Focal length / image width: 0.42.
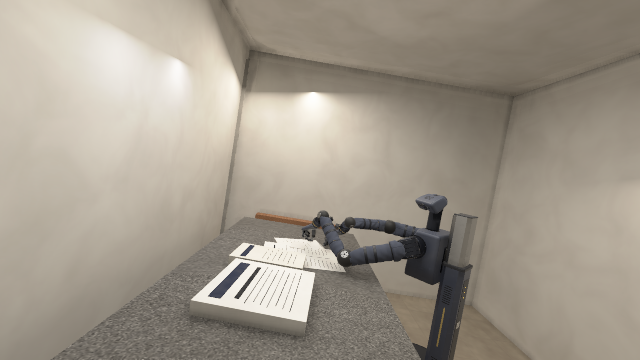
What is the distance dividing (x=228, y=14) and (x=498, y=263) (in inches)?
138.02

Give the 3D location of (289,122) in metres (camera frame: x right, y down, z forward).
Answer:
(-0.338, -0.636, 3.112)

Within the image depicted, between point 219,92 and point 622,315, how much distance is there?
10.681 ft

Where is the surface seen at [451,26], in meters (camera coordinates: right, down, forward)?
(0.925, -1.080, 1.977)

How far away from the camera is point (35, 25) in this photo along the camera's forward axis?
85.9 cm

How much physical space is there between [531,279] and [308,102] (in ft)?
8.929

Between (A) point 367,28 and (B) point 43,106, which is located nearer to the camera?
(B) point 43,106

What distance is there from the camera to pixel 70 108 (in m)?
1.023

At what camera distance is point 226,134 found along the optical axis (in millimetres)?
2766

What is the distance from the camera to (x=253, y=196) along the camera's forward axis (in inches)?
124.06

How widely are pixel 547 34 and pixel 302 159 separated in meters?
2.254

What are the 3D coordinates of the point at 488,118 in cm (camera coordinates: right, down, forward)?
(188.4, -68.7, 314.3)

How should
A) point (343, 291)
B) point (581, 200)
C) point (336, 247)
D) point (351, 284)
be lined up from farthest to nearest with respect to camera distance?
point (581, 200) → point (336, 247) → point (351, 284) → point (343, 291)

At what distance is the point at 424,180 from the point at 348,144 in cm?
95.0

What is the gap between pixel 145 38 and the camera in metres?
1.362

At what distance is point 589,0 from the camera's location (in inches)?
59.62

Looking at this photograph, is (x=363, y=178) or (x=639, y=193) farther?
(x=363, y=178)

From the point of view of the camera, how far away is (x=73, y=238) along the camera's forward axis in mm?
1133

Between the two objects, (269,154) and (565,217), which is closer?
(565,217)

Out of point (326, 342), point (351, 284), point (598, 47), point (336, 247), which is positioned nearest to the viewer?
point (326, 342)

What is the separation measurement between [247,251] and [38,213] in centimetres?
80.3

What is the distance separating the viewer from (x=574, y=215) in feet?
7.196

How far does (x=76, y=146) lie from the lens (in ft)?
3.528
